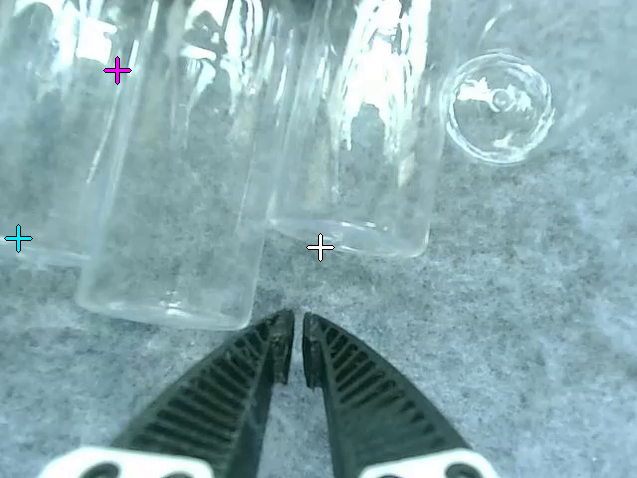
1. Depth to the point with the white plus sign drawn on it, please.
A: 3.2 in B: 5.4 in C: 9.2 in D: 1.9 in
B
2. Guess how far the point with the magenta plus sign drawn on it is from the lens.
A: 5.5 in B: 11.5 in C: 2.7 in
A
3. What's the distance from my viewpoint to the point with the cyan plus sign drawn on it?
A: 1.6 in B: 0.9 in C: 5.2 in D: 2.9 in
C
